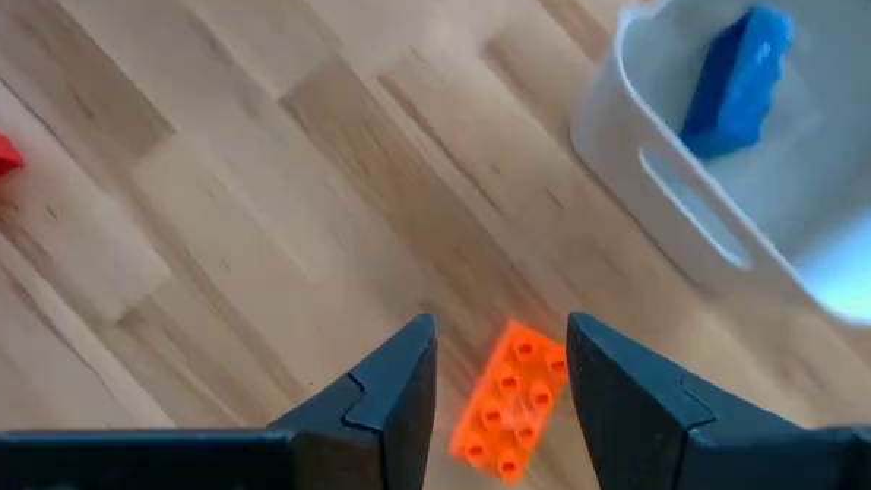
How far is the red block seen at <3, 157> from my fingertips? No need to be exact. about 9 in
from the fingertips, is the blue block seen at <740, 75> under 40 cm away yes
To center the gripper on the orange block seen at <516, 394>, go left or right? right
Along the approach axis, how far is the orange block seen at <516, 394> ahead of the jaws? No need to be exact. about 3 in
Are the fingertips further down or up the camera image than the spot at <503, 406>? up
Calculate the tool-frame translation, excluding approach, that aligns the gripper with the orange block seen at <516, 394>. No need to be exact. right 1 in, then down 3 in
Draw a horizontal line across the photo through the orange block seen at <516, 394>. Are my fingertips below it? no
